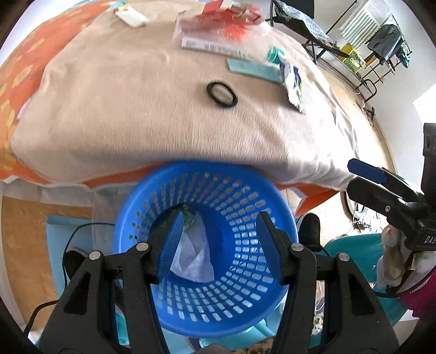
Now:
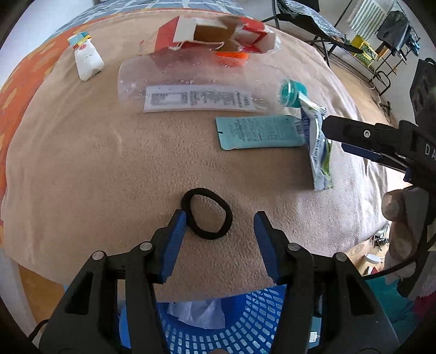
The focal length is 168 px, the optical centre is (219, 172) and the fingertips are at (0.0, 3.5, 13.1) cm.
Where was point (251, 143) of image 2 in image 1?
[248, 71]
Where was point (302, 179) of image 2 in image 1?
[281, 99]
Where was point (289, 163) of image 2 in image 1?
[272, 89]
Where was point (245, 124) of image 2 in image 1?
[244, 64]
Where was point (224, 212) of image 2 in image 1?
[232, 97]
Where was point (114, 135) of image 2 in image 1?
[163, 54]
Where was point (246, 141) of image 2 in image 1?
[244, 70]
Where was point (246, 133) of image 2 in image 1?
[244, 68]
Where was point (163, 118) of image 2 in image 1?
[194, 52]
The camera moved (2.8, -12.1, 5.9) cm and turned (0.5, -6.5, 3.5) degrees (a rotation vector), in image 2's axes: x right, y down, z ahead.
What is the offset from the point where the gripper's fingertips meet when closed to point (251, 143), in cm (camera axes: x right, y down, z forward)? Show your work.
Match in image 1: (248, 71)
Lens distortion: too large to triangulate
Estimated depth ≈ 14.7 cm
Right of the camera = (x − centre x) × depth / focal length = (251 − 219) × 14.7 / 168 = 2.8 cm
Down from the camera = (y − centre y) × depth / focal length = (143 − 172) × 14.7 / 168 = -2.5 cm
Offset = (right, down, depth) − fingertips = (2.8, -2.5, 14.7) − (0.0, 3.5, 13.1) = (2.8, -6.0, 1.6) cm
Between the fingers? no
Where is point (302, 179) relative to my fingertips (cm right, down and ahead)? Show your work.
Match in image 1: (281, 99)
Lens distortion: too large to triangulate
Estimated depth ≈ 15.5 cm
Right of the camera ≈ 8.4 cm
Down from the camera ≈ 0.8 cm
Offset = (right, down, depth) − fingertips = (8.4, 0.8, 15.5) − (0.0, 3.5, 13.1) = (8.4, -2.7, 2.4) cm
Between the fingers? no
